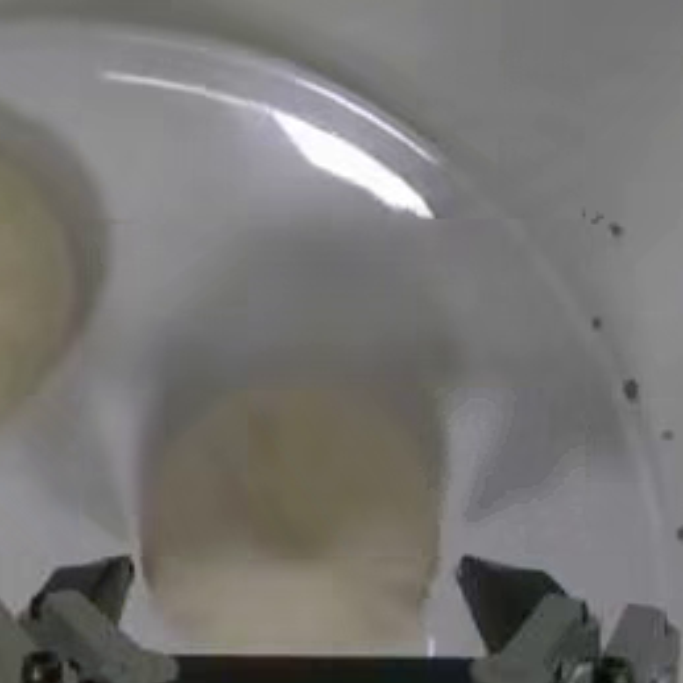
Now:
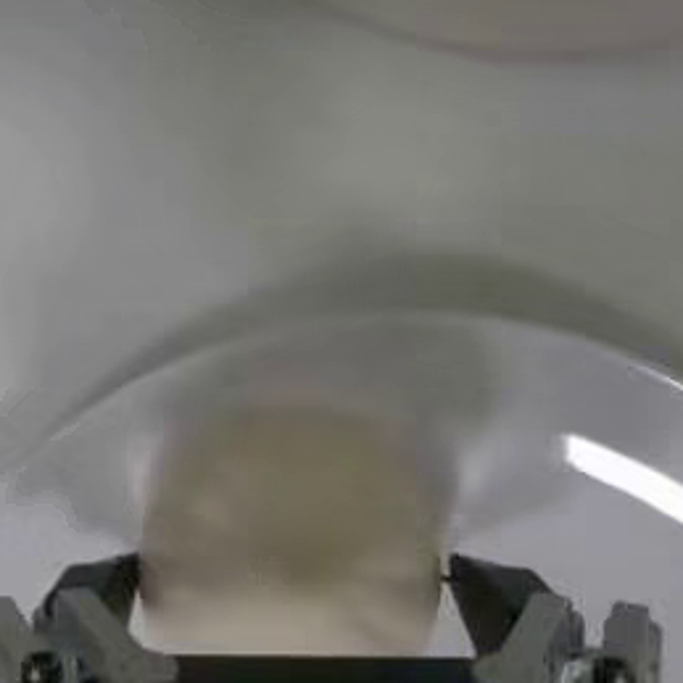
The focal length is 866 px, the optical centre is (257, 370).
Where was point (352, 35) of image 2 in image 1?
out of view
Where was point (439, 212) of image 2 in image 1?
out of view
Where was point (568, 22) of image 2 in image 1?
out of view
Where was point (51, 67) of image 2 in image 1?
out of view
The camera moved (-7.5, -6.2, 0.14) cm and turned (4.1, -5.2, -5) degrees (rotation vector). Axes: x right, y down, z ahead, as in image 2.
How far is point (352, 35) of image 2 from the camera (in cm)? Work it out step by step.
Match in image 1: out of view, so can't triangulate
Depth ≈ 27.1 cm
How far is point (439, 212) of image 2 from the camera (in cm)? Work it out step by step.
Match in image 1: out of view, so can't triangulate
Depth ≈ 26.4 cm
